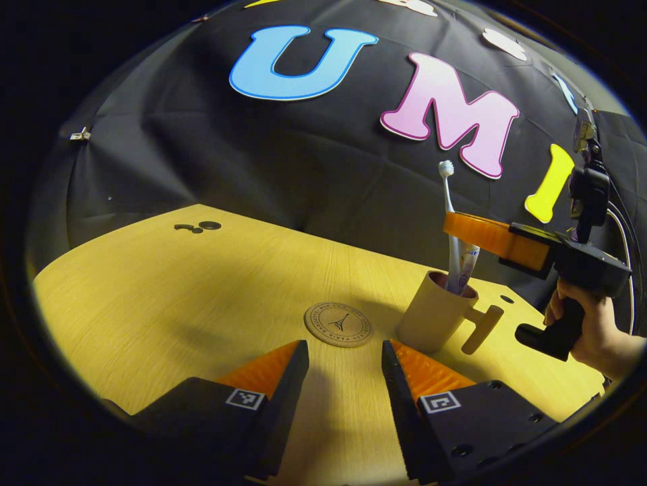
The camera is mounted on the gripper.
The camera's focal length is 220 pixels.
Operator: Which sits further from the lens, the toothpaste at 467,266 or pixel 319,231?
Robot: The farther one is pixel 319,231.
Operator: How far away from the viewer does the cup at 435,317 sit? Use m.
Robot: That's 0.205 meters.
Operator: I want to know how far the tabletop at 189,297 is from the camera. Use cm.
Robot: About 21.6 centimeters.
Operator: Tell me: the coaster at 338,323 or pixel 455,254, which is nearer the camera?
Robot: Pixel 455,254, it seems.
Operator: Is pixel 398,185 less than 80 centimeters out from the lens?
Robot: Yep
